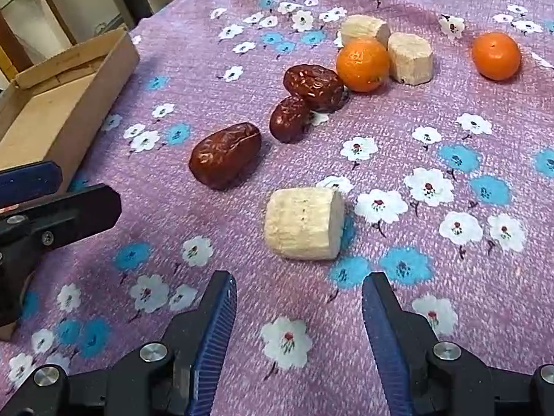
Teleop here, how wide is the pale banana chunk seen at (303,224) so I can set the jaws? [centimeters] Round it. Roughly 4 cm.
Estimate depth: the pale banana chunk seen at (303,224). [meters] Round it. Roughly 0.16 m from the viewpoint.
